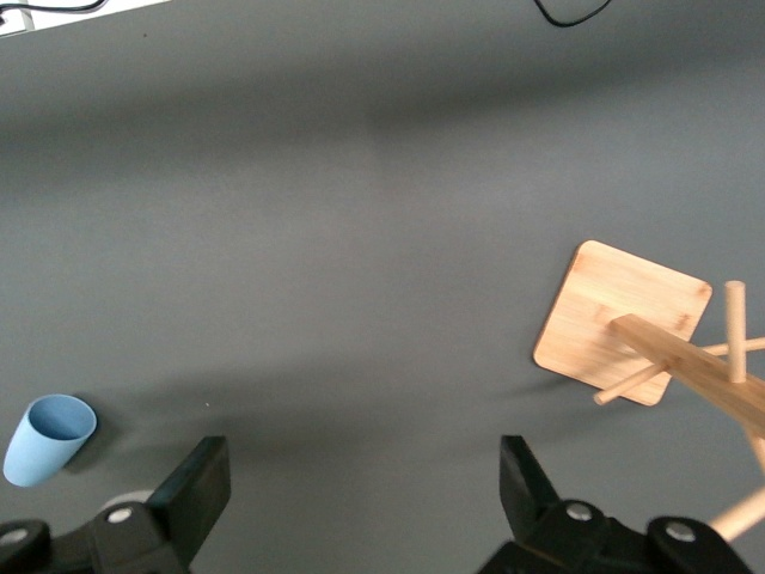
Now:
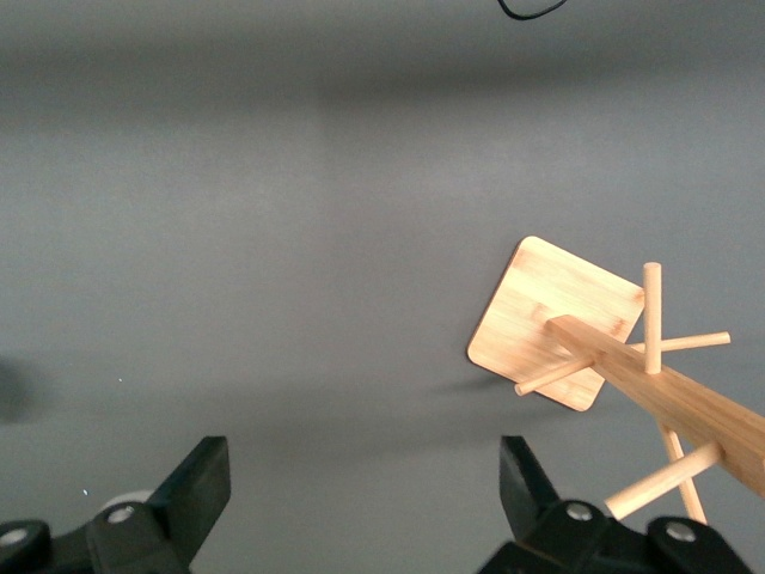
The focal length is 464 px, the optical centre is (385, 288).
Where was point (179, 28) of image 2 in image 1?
[233, 70]
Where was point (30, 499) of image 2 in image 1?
hidden
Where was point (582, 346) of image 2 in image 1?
[654, 350]
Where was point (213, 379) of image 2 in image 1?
[291, 398]
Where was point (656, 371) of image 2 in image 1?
[741, 380]
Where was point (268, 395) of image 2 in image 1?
[344, 409]
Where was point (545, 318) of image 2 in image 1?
[609, 319]
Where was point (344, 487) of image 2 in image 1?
[422, 491]
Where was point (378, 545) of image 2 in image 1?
[458, 544]
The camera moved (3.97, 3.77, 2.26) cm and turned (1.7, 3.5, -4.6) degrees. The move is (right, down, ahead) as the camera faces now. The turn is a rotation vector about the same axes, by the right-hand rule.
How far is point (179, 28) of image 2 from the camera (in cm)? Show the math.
Same point in image 1: (233, 70)
Lens distortion: small
With the camera's turn undone = (233, 70) rotated by (-1.7, -3.5, 4.6) degrees = (221, 70)
Disparity in x = 221 - 179 = 42 px
Pixels from centre = 221 - 385 = -164 px
Depth = (focal length × move right - pixels from centre × move ahead) / disparity = (464 × 3.97 - (-164) × 2.26) / 42 = (1842.08 - (-370.64)) / 42 = 2212.72 / 42 = 52.7 cm
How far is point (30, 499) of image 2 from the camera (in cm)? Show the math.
Same point in image 1: hidden, so can't triangulate
Estimated depth ≈ 58.8 cm
